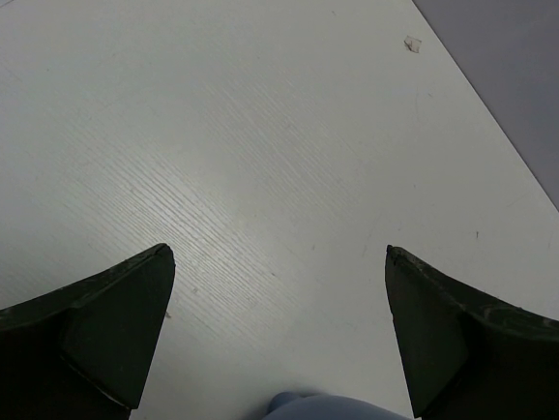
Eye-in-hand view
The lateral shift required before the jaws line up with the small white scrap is 16.0 cm right.
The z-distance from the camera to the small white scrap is 48.9 cm.
